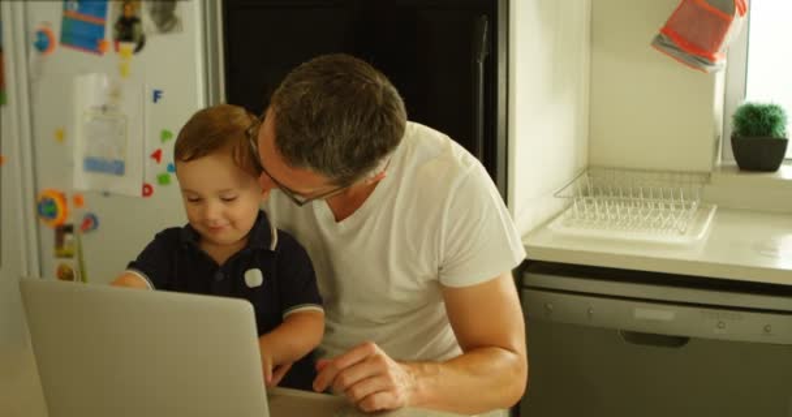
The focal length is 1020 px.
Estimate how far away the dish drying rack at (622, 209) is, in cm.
239.3
